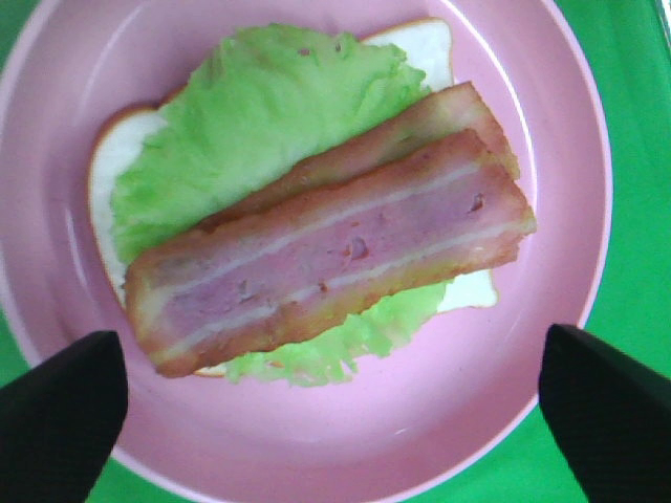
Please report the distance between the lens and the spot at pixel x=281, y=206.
Maybe 6.4 in.

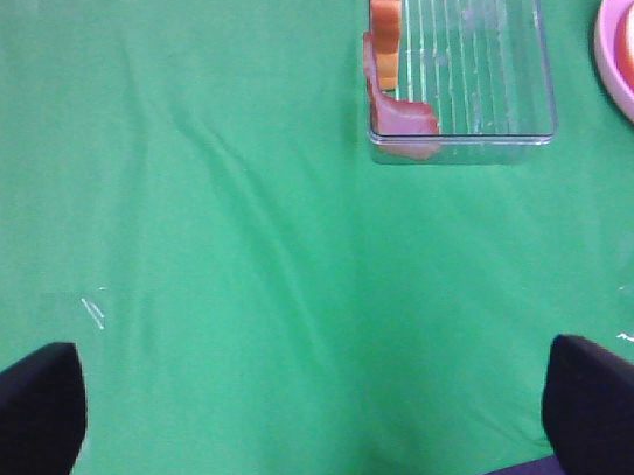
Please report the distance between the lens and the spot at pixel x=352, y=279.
Maybe 16.5 in.

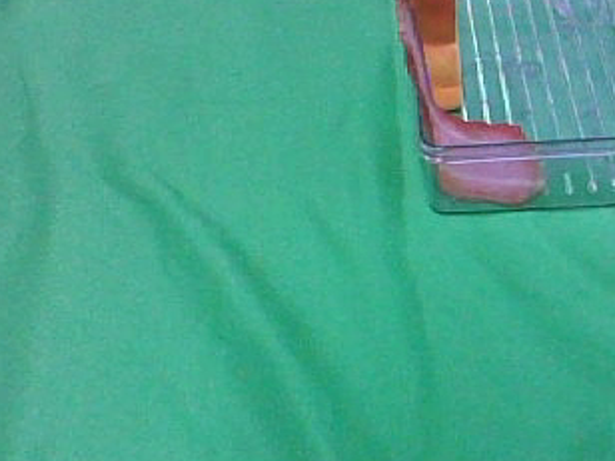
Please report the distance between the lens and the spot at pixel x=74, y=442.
Maybe 15.6 in.

